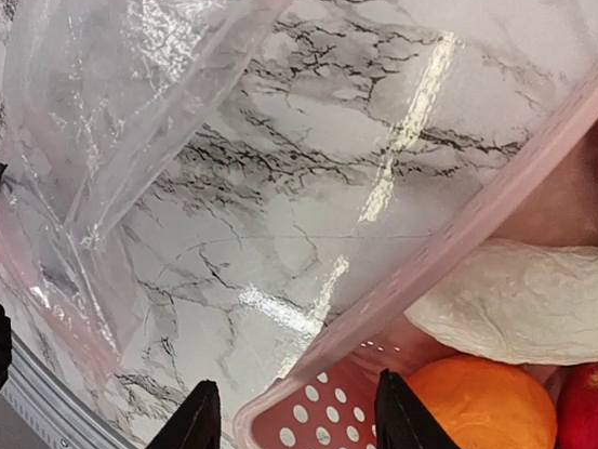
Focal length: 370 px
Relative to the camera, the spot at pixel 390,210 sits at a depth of 0.176 m.
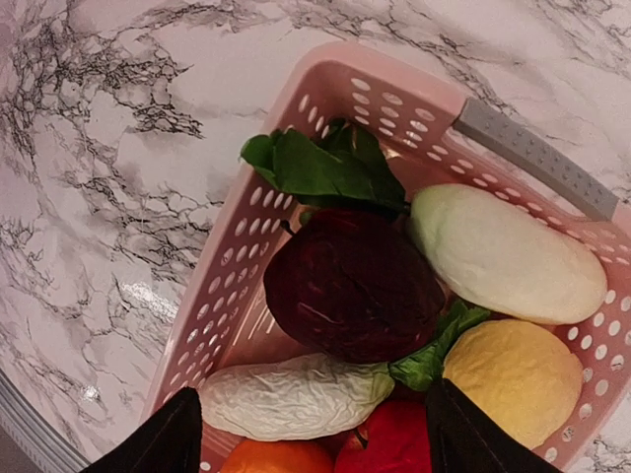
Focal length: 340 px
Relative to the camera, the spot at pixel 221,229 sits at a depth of 0.132 m.
